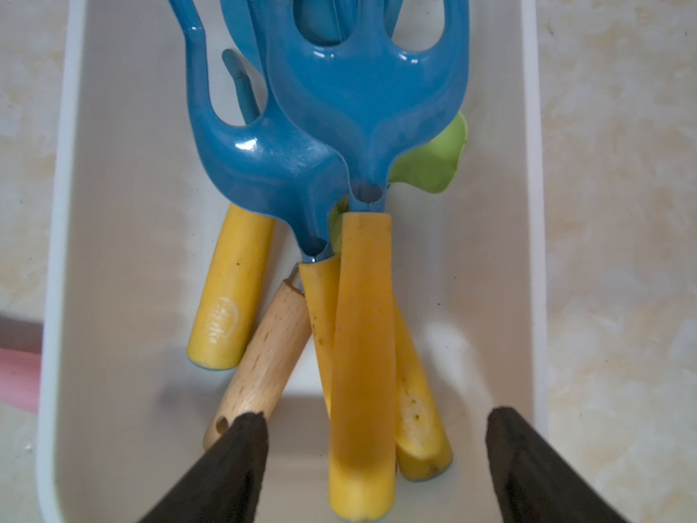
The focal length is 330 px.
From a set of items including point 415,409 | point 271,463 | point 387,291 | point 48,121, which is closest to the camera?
point 387,291

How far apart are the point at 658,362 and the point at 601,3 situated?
198 millimetres

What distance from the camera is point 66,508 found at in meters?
0.11

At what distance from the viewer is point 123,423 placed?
5.22 inches

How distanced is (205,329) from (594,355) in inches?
7.80

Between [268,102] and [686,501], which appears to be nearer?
[268,102]

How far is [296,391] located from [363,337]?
74 millimetres

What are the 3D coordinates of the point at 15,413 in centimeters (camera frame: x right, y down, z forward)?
(-16.8, 7.1, 18.0)

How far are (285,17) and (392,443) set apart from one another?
0.14 meters

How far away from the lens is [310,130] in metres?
0.12

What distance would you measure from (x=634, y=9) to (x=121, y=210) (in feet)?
0.95

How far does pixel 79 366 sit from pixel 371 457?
0.341ft

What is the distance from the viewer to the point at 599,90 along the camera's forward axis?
0.18 m

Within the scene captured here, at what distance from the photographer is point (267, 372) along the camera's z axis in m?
0.15

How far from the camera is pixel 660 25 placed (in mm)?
177

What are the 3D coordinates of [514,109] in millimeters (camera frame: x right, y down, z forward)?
(63, -54, 117)

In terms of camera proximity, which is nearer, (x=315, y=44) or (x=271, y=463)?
(x=315, y=44)

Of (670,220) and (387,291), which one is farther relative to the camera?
(670,220)

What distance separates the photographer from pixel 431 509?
0.431 feet

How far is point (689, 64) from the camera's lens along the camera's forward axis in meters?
0.17

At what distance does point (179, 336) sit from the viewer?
0.544 feet

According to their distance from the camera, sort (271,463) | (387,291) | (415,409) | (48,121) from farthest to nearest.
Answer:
(48,121), (271,463), (415,409), (387,291)

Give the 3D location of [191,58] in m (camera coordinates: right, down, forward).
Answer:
(-0.054, -0.066, 0.116)
